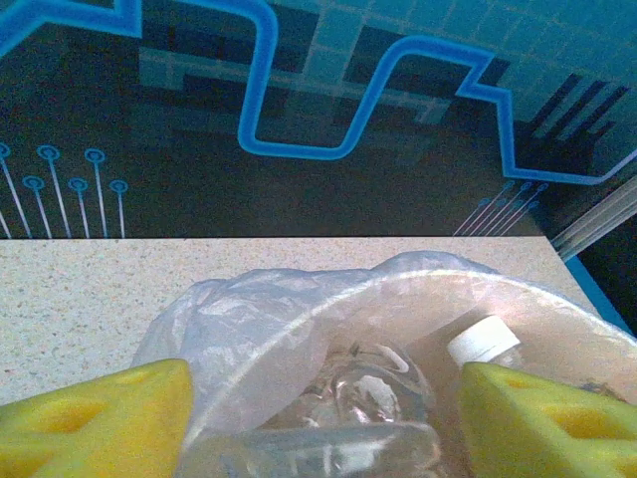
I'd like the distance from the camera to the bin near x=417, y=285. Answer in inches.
Looks like 6.1 inches.

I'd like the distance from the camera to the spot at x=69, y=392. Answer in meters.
That's 0.072 meters.

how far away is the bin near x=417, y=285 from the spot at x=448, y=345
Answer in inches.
The distance is about 2.0 inches.

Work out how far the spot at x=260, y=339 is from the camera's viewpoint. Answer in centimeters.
Somewhere near 11.7 centimeters.

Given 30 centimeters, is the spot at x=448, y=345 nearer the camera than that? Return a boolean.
True

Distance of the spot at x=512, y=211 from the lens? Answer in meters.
The camera is 0.637 meters from the spot at x=512, y=211.

